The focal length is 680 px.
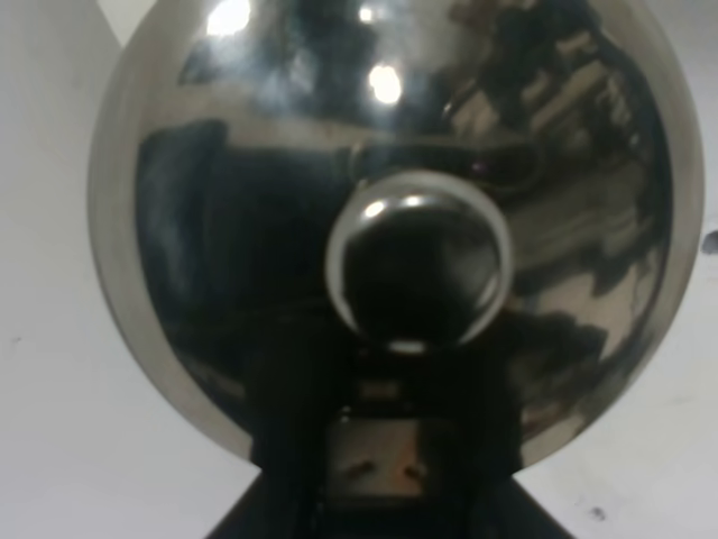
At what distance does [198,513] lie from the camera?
1.352 ft

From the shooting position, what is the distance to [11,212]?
1.094 feet

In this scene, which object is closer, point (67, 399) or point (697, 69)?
point (697, 69)

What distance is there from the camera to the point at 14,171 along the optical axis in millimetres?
333

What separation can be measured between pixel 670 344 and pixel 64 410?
11.91 inches

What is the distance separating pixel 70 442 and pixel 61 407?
0.072 feet

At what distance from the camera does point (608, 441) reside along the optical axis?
0.920ft

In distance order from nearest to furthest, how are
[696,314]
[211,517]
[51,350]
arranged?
[696,314] < [51,350] < [211,517]

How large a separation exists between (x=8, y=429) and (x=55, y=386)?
3.2 cm

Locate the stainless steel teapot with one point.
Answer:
(394, 147)

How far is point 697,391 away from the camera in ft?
0.761

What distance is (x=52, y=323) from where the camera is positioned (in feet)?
1.163

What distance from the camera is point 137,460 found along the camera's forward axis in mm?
391

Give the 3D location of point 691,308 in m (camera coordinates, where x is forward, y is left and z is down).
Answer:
(0.212, -0.101, 0.010)

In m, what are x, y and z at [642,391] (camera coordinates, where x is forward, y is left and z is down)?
(0.249, -0.101, 0.042)

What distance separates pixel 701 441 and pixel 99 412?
0.974 feet

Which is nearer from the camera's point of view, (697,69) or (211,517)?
(697,69)

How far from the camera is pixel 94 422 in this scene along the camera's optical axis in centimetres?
37.7
